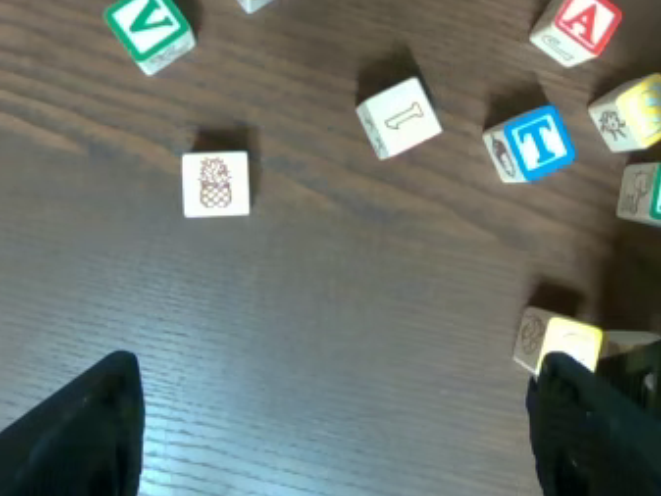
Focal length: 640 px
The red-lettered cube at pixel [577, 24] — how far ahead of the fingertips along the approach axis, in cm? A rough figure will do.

25 cm

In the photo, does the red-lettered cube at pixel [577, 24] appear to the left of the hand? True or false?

false

